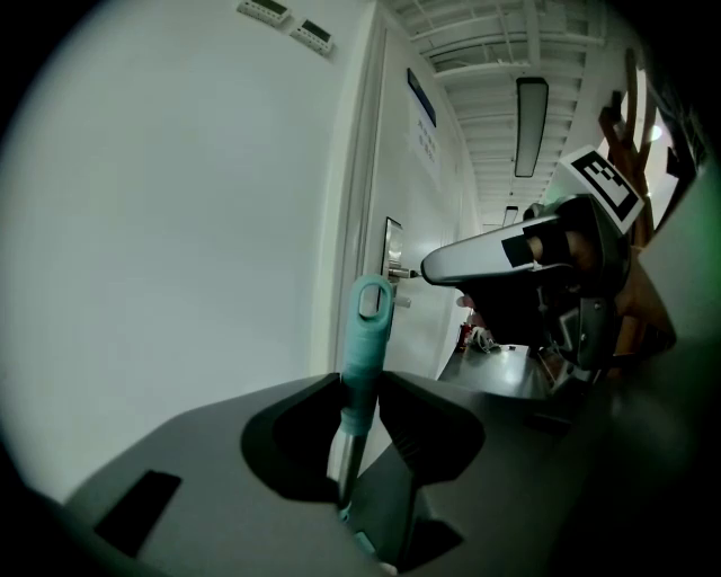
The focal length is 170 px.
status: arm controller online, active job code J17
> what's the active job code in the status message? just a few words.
job code J17
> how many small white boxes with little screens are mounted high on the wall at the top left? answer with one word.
two
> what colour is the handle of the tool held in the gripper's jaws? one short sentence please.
the tool's handle is teal.
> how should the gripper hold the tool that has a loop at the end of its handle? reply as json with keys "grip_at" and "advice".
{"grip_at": "the handle", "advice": "hold it firmly enough that it doesn't twist, and keep it clear of the door and the other gripper"}
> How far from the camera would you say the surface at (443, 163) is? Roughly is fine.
69 cm
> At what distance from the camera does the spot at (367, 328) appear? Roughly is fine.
9 cm
